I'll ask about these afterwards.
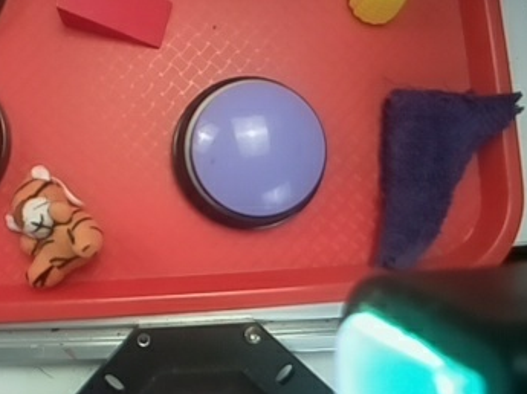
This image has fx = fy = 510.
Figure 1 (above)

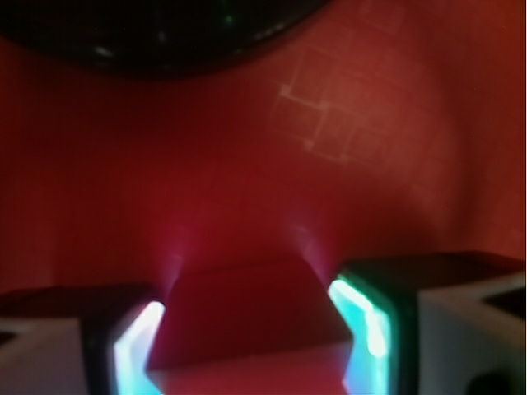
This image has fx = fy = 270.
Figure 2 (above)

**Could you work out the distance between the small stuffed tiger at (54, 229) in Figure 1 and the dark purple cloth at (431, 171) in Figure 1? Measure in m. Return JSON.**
{"answer_m": 0.217}

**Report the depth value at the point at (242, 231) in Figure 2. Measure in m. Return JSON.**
{"answer_m": 0.061}

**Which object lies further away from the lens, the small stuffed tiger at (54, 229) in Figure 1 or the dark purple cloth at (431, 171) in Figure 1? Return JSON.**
{"answer": "dark purple cloth"}

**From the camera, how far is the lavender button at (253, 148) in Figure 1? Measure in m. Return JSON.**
{"answer_m": 0.270}

